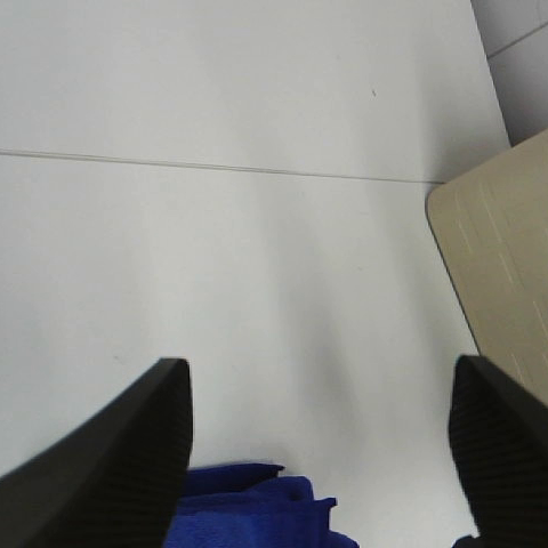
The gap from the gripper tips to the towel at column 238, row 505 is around 0.27 m.
